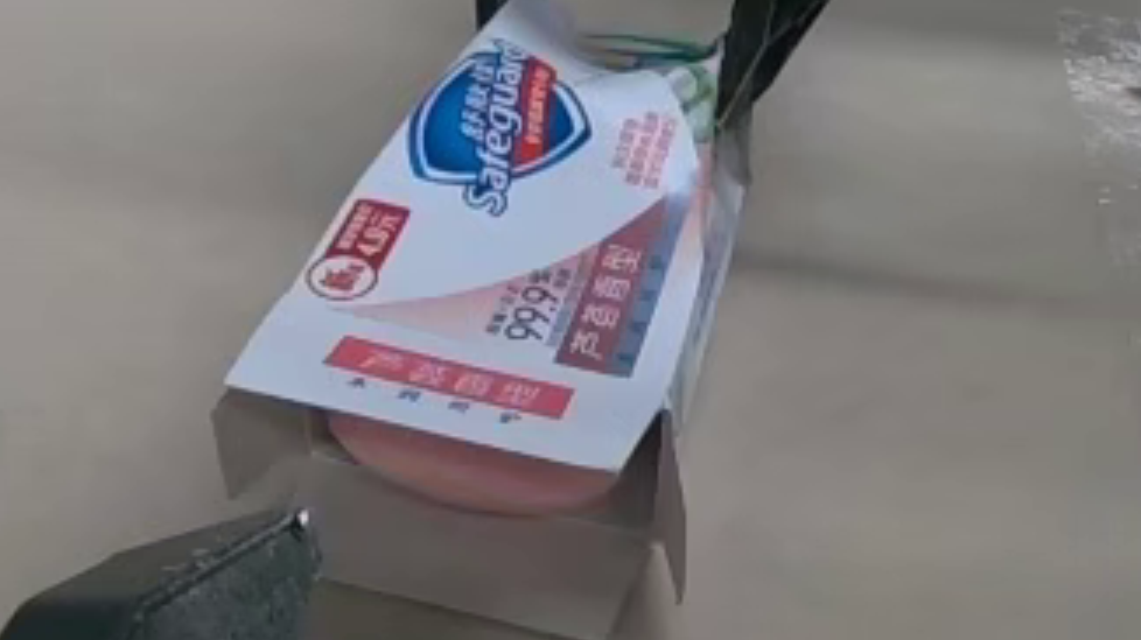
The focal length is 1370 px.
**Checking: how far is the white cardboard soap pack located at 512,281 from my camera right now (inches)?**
8.0 in

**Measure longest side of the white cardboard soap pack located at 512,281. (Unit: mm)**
89 mm

